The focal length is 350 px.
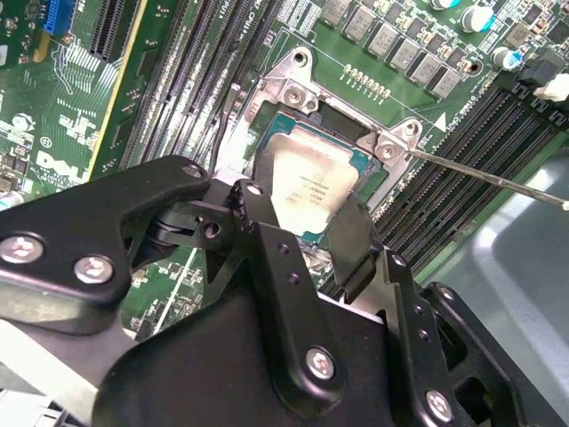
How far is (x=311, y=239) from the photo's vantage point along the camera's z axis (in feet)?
0.585

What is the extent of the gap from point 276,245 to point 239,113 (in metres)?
0.084

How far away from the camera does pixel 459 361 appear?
0.330 feet

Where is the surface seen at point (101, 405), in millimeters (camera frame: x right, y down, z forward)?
(-27, 29, 51)

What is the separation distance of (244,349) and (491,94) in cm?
14.1

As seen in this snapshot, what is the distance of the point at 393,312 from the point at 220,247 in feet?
0.178

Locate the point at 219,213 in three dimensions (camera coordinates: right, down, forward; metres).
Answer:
(-0.020, 0.000, 0.107)

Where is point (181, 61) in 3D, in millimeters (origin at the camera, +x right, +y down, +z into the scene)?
(-41, -60, 140)

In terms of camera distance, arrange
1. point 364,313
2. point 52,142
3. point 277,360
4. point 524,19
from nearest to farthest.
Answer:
point 277,360 < point 364,313 < point 524,19 < point 52,142

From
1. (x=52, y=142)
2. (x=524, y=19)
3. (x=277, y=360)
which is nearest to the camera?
(x=277, y=360)

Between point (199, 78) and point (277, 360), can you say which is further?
point (199, 78)

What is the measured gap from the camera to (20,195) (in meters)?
0.175

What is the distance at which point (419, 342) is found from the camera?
3.26 inches

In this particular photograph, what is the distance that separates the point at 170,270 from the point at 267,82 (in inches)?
4.60

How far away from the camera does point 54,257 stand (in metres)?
0.060

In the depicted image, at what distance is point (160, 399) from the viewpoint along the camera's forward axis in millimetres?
52

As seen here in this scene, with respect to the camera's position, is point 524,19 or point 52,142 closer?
point 524,19

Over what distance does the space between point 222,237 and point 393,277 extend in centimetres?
5.4

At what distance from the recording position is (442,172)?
0.536 ft

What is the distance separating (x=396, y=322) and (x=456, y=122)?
10.2 centimetres

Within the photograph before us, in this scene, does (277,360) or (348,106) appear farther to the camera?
(348,106)

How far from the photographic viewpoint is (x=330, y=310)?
86 millimetres

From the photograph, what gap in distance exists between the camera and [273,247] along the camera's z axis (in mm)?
85
